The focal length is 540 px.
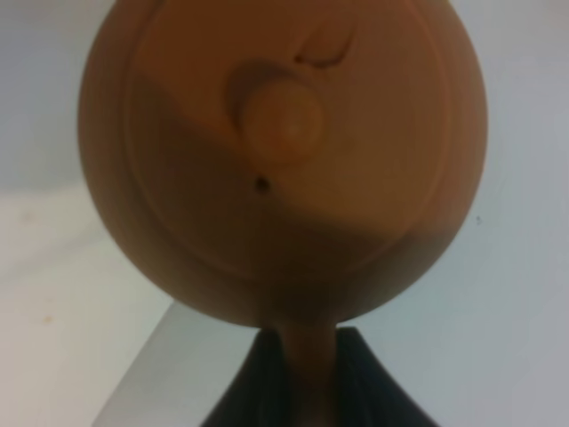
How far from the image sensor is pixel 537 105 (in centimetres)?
27.4

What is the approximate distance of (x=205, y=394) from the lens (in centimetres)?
41.6

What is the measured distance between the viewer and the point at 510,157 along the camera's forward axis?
0.943 feet

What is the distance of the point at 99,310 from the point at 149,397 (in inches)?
5.75

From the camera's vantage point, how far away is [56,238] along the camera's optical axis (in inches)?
9.17

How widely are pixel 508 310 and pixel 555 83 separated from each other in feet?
0.45

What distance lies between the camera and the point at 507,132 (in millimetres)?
282

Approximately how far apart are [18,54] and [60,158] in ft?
0.16

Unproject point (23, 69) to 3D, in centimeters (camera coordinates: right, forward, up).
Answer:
(-8.0, 16.7, 4.4)

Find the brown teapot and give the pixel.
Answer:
[284,151]

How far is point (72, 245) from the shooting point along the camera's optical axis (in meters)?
0.24

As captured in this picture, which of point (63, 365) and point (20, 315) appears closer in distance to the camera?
point (20, 315)

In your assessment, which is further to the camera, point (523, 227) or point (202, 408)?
point (202, 408)

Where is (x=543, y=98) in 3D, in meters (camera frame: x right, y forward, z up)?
(0.128, 0.272, 0.058)

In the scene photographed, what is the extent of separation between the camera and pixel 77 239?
244 mm

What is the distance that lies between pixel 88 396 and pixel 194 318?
8.6 centimetres

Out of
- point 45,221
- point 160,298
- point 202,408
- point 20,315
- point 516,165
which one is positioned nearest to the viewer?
point 45,221

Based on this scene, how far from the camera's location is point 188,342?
1.319 ft
